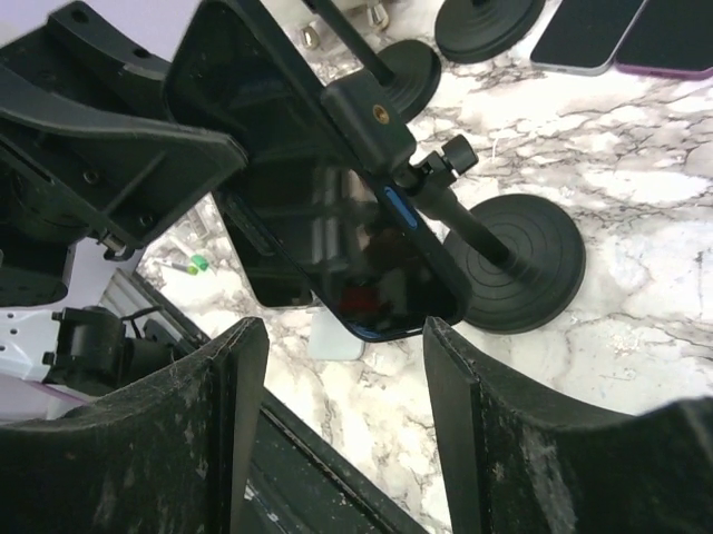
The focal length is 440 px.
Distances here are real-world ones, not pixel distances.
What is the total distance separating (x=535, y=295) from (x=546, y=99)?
0.18 metres

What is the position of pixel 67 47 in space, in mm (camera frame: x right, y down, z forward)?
(-138, -105, 203)

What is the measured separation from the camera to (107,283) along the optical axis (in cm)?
76.8

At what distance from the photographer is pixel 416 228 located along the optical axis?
0.16 m

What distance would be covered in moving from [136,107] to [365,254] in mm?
141

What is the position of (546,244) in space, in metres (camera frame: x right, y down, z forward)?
(0.135, -0.019, 0.316)

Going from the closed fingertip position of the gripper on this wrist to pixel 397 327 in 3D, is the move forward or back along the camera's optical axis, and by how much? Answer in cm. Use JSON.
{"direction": "forward", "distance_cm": 4.4}

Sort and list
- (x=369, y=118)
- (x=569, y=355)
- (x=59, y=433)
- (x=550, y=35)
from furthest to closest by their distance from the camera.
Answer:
(x=550, y=35), (x=569, y=355), (x=369, y=118), (x=59, y=433)

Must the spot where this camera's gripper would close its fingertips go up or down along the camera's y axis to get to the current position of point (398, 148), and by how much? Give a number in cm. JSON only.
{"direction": "up", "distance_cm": 6.1}

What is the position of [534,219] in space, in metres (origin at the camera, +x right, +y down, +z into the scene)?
(0.131, -0.038, 0.327)

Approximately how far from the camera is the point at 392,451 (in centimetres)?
35.1

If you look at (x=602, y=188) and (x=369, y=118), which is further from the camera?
(x=602, y=188)

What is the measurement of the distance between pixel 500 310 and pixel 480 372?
240 mm

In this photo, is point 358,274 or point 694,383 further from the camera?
point 694,383

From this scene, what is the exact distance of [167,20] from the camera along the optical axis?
693 millimetres

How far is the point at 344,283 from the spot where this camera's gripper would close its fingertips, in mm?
48

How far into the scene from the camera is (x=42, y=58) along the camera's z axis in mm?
196

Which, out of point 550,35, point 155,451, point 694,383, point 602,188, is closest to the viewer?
point 155,451

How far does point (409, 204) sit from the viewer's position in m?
0.16

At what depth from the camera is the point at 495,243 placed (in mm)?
301

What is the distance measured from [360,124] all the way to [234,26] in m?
0.05

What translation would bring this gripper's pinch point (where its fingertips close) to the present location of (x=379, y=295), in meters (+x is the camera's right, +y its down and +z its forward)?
(0.014, -0.009, 0.039)

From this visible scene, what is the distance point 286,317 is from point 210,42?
0.35m

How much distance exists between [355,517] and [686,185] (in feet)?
1.13

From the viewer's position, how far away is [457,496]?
0.315 feet

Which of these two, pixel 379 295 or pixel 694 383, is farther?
pixel 694 383

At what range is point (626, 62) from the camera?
33.0cm
